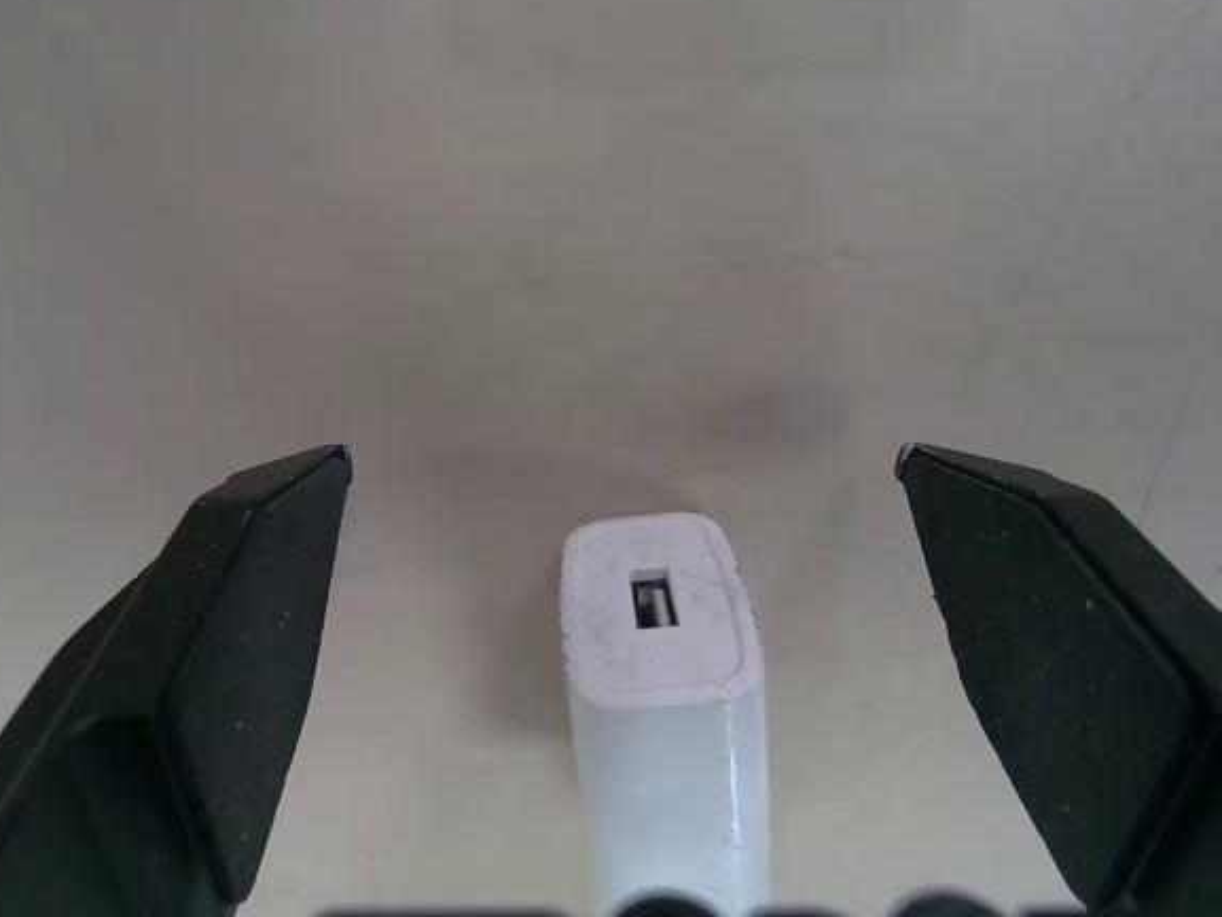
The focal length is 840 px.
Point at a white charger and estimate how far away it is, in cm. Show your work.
Location: (661, 693)
Endpoints: (572, 722), (765, 711)
Size in pixels = √((765 − 572)² + (722 − 711)²) = 193 px
Actual size ≈ 2.1 cm
Depth = focal length × actual size ÷ size in pixels = 840 × 2.1 ÷ 193 = 9.1 cm
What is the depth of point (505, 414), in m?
0.105
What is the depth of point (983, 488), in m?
0.083
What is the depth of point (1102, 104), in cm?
8.9
